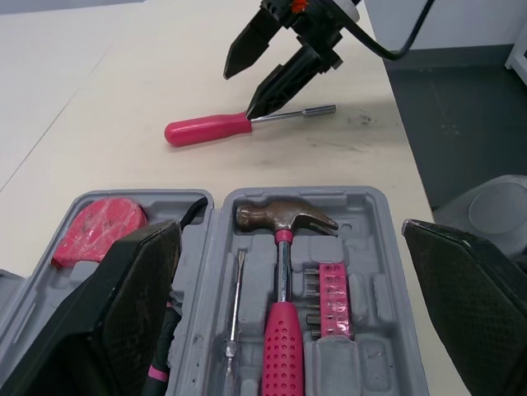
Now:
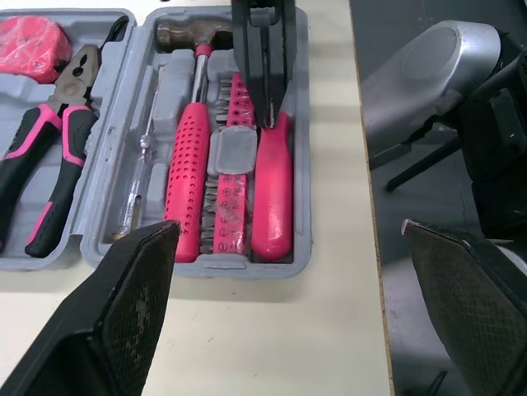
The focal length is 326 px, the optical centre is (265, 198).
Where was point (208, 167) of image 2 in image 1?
[307, 390]
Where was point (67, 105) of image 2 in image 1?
hidden
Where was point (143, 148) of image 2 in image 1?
[229, 357]
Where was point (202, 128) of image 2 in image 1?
[295, 336]
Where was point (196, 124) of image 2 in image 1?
[288, 332]
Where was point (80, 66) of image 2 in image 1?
hidden
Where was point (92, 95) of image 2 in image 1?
[174, 288]
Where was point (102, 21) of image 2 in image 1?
[181, 200]
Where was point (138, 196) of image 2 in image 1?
out of view
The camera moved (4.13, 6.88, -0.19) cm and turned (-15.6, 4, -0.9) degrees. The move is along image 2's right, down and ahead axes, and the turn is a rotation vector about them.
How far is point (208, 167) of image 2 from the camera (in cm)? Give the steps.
Match in image 1: (307, 390)
Lens distortion: small
Without the rotation = (307, 390) rotated by (15.6, -4, 0.9) degrees = (279, 284)
Disparity in y = 284 - 167 = 117 px
Pixels from centre = 284 - 198 = 86 px
Depth = (focal length × move down - pixels from centre × move ahead) / disparity = (326 × 6.88 - 86 × (-0.19)) / 117 = (2242.88 - (-16.34)) / 117 = 2259.22 / 117 = 19.3 cm
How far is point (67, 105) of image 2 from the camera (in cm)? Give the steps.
Match in image 1: hidden, so can't triangulate
Depth by eye ≈ 21.6 cm
